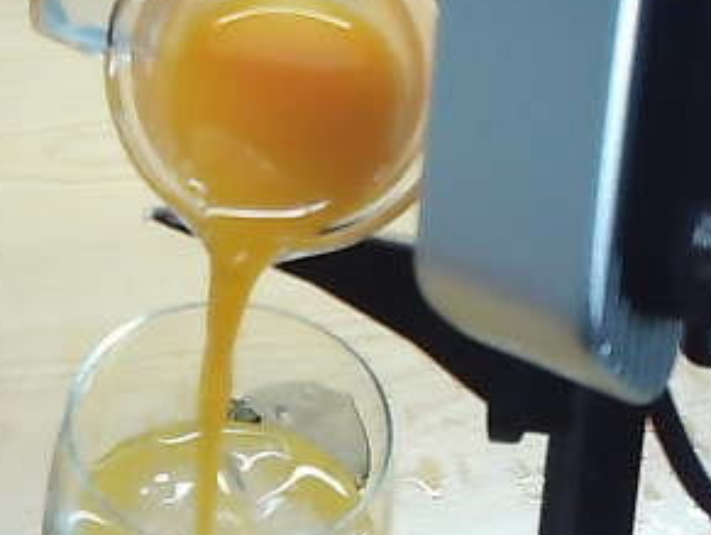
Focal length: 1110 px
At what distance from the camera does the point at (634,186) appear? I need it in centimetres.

10.8 cm.

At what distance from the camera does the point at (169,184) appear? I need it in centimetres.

19.1 cm.

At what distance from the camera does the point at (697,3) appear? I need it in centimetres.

10.8 cm.

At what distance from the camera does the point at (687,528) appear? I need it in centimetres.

46.1 cm.

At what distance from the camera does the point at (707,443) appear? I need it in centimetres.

49.9 cm.

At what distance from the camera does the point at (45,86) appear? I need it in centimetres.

62.9 cm.

